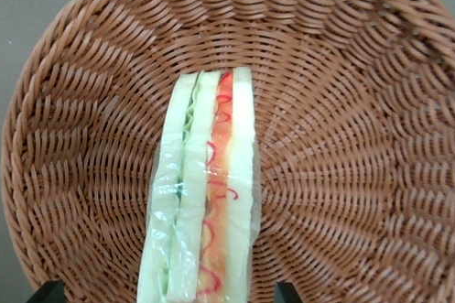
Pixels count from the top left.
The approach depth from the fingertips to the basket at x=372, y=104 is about 3.4 in.
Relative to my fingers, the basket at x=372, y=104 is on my right.
